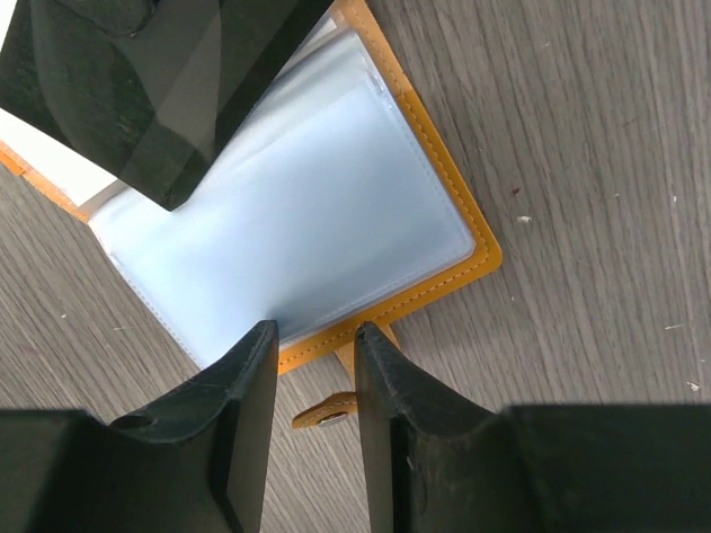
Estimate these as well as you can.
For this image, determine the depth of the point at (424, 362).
Close to 0.168 meters.
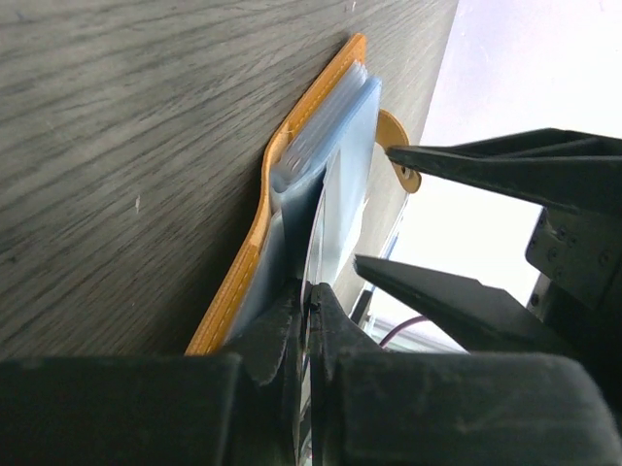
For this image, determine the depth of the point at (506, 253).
Close to 0.623 meters.
